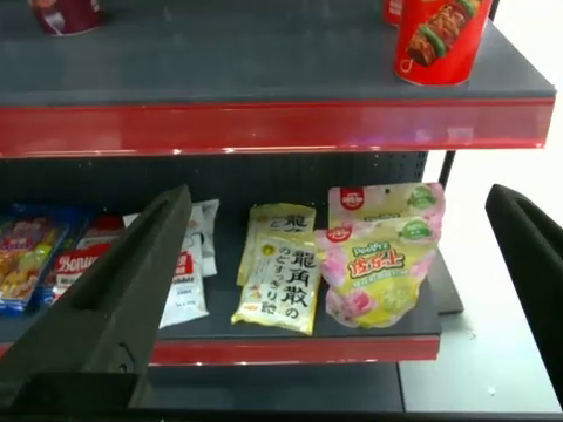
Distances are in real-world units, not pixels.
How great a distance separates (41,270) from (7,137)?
46.6 centimetres

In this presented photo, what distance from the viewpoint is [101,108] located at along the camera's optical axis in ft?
0.96

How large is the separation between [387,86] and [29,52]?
0.35 metres

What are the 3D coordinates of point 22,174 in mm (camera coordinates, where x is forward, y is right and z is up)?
(772, -493, 71)

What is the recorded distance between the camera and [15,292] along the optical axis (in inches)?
25.96

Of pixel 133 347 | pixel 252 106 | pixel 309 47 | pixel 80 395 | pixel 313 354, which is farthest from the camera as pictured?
pixel 313 354

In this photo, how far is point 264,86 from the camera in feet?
0.99

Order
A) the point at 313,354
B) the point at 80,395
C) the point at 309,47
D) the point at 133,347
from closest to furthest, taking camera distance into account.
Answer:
the point at 80,395
the point at 133,347
the point at 309,47
the point at 313,354

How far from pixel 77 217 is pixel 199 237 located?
270 millimetres

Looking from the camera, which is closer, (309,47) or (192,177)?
(309,47)

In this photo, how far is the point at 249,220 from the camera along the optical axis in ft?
2.50

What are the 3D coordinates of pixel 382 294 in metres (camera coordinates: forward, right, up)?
(0.568, 0.152, -0.125)

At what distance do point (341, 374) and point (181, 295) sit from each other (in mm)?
453

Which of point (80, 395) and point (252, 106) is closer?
point (80, 395)

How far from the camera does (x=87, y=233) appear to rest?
780 millimetres

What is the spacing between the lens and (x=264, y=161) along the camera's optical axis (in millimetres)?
747

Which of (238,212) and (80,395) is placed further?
(238,212)

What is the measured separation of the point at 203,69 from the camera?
335 mm

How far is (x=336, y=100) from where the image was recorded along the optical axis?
0.938 ft

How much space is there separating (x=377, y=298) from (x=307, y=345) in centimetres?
13.9

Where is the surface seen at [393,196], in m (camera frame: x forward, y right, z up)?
(0.527, 0.156, 0.020)

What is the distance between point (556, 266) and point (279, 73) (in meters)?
0.28

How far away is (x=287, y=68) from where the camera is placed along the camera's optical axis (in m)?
0.33
